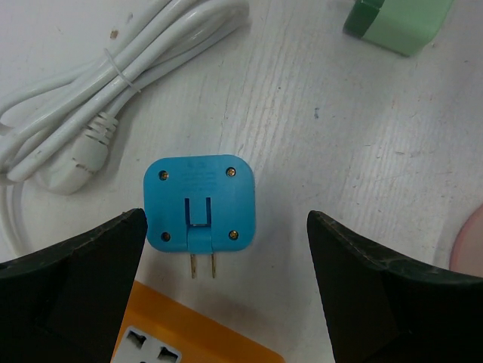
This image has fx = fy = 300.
| axial distance tip to the blue plug at column 198, row 197 | 21 mm |
| the green adapter at column 400, row 26 along-axis offset from the gripper tips | 80 mm |
| distance, fingertips to the round pink socket at column 466, row 255 | 142 mm |
| end effector lateral offset to the blue plug at column 198, row 197 | left by 16 mm |
| end effector lateral offset to the green adapter at column 400, row 26 | right by 91 mm |
